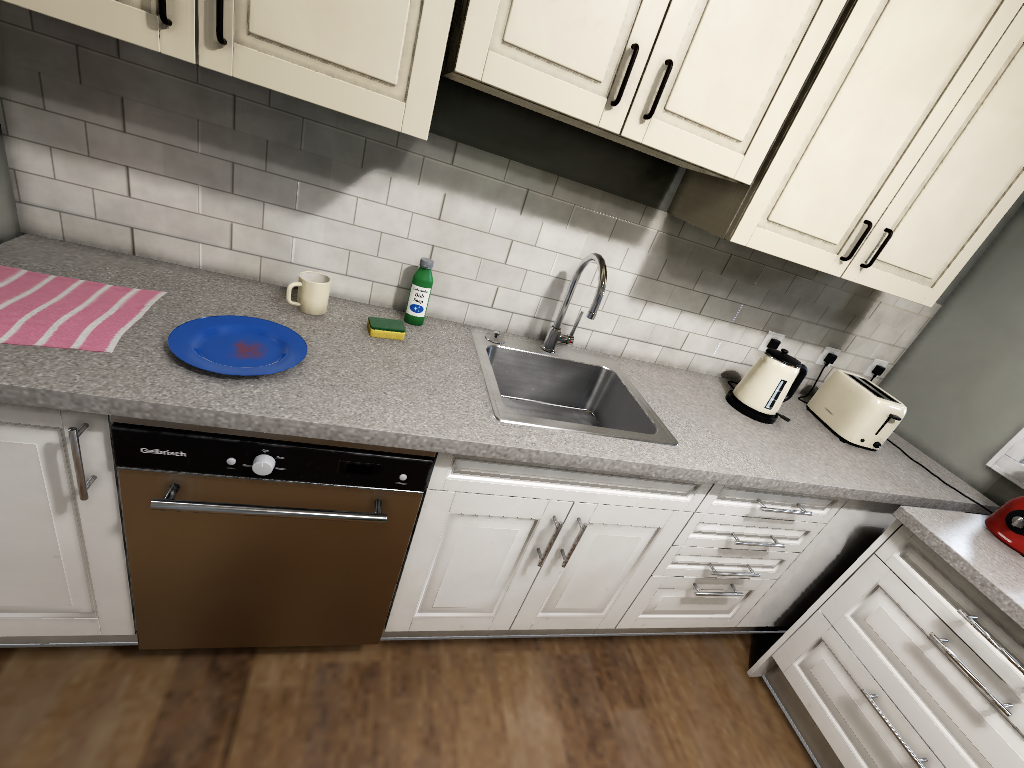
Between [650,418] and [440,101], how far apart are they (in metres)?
1.021

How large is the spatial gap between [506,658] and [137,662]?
1.049 m

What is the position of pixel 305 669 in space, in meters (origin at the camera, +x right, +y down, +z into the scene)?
(-0.601, 0.830, 1.349)

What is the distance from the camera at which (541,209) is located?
1371 millimetres

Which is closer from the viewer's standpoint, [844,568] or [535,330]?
[535,330]

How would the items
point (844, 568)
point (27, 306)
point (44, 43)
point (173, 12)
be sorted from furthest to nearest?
point (844, 568) → point (44, 43) → point (27, 306) → point (173, 12)

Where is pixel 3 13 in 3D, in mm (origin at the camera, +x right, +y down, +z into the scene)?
(-1040, -758, 948)

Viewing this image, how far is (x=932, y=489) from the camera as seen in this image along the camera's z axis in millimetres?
1553

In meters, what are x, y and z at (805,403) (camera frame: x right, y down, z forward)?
(1.214, 0.081, 1.917)

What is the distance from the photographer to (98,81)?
40.61 inches

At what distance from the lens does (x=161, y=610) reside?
1116 millimetres

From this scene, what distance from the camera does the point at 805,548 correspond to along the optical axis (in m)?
1.577

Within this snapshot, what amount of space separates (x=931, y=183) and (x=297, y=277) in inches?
67.88

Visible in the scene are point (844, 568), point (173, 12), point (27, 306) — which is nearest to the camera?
point (173, 12)

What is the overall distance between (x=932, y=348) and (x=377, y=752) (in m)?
2.456

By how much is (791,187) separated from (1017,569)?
1207 millimetres

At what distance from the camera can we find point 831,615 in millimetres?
1546

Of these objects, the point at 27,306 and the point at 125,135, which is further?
the point at 125,135

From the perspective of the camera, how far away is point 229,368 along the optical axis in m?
0.921

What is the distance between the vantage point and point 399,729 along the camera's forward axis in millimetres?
1294

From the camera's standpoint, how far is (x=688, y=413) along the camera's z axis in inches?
57.73

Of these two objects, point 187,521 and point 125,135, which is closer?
point 187,521

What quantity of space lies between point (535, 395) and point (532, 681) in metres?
0.939
